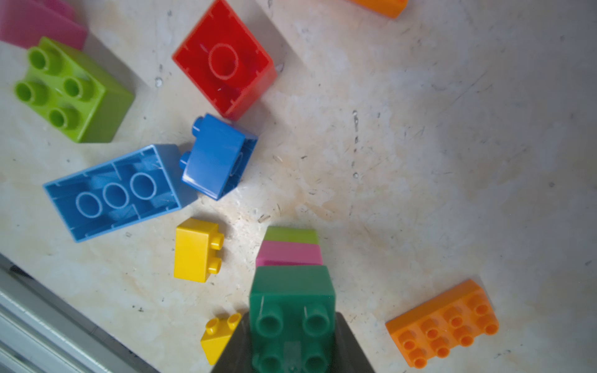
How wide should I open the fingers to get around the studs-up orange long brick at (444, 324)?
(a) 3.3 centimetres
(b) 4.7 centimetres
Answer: (a) 3.3 centimetres
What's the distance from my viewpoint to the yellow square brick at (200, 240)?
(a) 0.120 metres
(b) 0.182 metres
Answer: (a) 0.120 metres
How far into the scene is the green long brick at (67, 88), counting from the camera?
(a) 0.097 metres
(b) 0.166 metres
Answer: (a) 0.097 metres
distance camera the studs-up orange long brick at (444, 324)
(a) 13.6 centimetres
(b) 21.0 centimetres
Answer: (a) 13.6 centimetres
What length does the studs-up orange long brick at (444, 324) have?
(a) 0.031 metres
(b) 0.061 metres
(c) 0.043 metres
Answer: (b) 0.061 metres
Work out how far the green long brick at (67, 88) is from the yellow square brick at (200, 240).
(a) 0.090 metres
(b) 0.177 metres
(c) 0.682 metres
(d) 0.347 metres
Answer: (a) 0.090 metres
